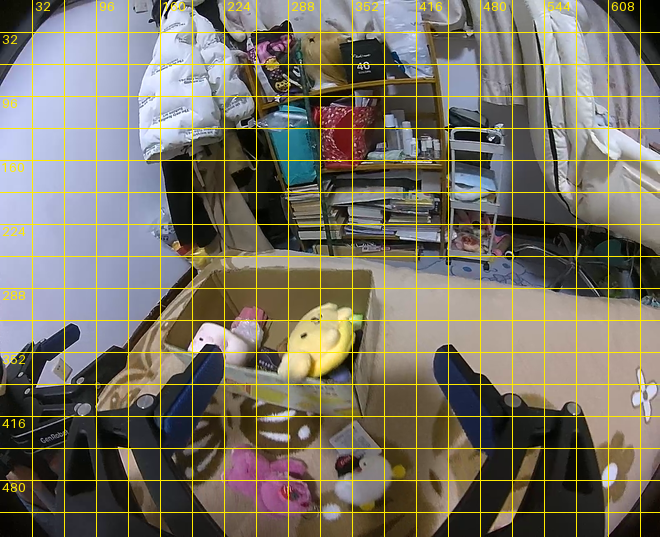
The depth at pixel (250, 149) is 105 centimetres.
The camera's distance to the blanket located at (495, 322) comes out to 32 centimetres.
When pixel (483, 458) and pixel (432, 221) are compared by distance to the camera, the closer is pixel (483, 458).
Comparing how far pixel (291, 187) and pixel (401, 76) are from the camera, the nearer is pixel (401, 76).
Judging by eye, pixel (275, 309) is 39 centimetres from the camera.
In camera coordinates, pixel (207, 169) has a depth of 93 centimetres.
